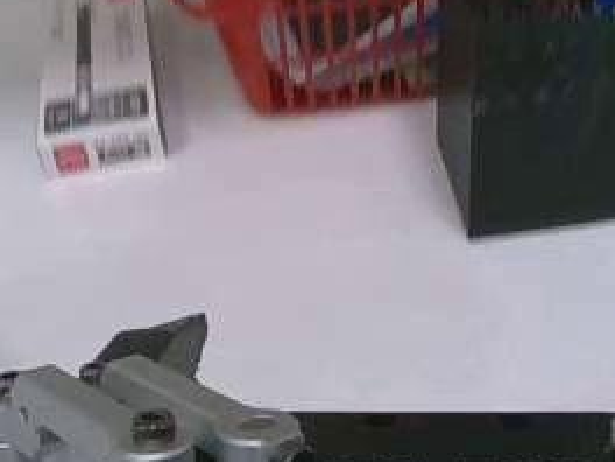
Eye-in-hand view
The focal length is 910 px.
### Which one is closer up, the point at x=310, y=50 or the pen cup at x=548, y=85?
The pen cup at x=548, y=85 is nearer.

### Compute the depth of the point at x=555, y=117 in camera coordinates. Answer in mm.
Looks like 346 mm.

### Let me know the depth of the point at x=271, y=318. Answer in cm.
It's 36.8 cm away.

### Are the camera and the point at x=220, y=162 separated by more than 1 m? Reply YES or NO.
NO

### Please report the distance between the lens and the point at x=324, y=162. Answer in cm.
43.0 cm, roughly.

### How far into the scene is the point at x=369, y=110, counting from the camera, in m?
The camera is 0.452 m from the point at x=369, y=110.

